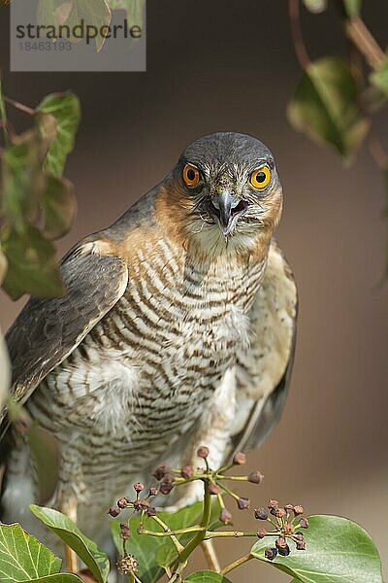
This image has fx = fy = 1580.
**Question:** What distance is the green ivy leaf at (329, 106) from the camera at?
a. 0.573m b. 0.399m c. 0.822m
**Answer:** a

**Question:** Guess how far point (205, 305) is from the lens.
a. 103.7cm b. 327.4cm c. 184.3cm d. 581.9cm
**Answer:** a

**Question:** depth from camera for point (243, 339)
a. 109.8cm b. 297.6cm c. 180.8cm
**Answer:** a

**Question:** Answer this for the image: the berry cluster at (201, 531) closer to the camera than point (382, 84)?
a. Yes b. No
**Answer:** b

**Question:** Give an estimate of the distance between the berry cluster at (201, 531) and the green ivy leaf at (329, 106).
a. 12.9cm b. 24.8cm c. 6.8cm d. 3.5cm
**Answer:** b

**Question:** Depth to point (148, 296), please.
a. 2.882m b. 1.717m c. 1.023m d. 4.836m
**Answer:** c

